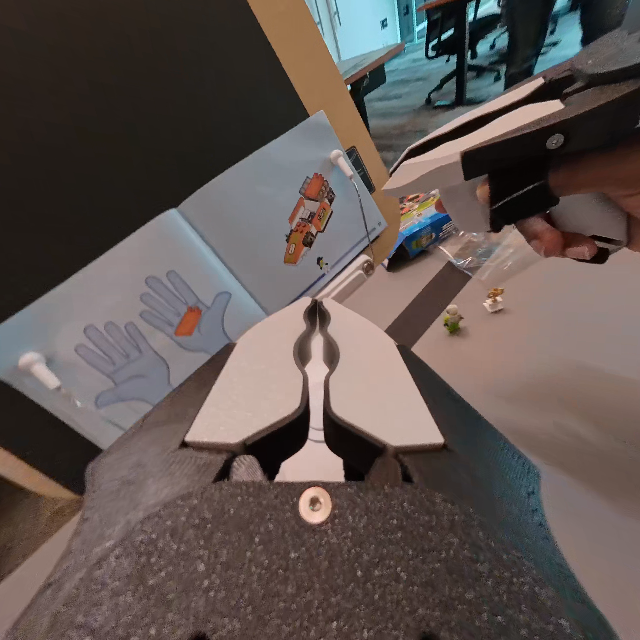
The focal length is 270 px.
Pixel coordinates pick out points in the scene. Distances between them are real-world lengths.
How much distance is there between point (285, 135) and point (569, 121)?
163 mm

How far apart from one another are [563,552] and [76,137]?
1.402 ft

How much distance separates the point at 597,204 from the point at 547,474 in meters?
0.219

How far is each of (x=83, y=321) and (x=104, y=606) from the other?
0.170 metres

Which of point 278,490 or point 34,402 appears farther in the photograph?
point 34,402

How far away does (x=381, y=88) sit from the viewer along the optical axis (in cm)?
390.5

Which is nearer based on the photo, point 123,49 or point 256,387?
point 256,387

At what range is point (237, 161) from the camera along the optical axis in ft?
0.607

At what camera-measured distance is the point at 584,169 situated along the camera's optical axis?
0.132 m

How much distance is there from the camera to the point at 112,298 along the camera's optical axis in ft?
0.539

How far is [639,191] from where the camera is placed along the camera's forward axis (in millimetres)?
132

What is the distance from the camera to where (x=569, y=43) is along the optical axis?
2615mm

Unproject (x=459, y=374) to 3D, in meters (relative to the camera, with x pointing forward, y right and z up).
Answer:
(0.312, 0.162, -0.063)

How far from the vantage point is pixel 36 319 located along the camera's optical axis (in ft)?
0.499

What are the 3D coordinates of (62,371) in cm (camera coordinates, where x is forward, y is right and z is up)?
(15.9, -15.3, -3.1)

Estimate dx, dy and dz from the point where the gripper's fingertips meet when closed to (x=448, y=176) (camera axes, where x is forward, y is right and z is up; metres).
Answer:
(0.005, 0.072, 0.070)

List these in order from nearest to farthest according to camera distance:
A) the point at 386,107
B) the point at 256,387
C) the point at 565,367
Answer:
the point at 256,387 < the point at 565,367 < the point at 386,107

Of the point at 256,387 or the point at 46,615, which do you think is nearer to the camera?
the point at 46,615

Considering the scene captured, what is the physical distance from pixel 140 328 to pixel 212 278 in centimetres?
5.5

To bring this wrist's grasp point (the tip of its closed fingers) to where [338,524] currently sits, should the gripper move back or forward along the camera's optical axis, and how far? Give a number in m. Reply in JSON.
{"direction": "back", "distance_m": 0.097}

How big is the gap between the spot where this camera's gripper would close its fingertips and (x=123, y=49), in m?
0.185

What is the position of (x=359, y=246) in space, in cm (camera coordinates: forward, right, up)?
(22.9, 3.3, 6.3)

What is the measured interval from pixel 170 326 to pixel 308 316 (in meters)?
0.113

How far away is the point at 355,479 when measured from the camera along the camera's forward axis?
277 mm

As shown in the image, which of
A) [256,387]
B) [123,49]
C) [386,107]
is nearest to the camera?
[256,387]

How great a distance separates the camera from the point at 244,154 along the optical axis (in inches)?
7.34

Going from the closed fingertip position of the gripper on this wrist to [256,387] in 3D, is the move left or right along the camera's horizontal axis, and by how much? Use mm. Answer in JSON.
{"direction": "left", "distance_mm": 17}
